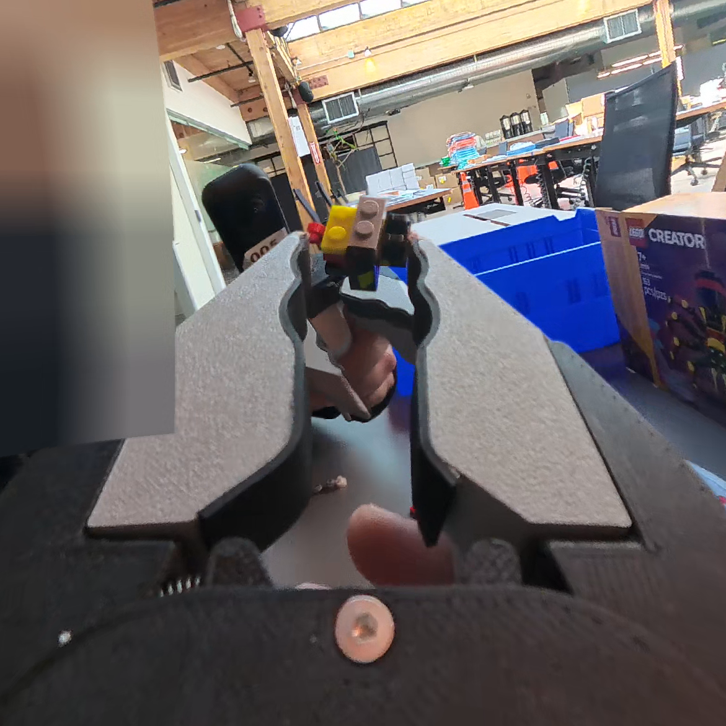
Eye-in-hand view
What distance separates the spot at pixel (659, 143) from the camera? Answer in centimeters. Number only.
134.1
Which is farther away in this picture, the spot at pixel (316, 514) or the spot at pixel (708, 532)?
spot at pixel (316, 514)
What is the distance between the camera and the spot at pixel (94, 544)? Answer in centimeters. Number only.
6.5
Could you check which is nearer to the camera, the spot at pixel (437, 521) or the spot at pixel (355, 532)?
spot at pixel (437, 521)
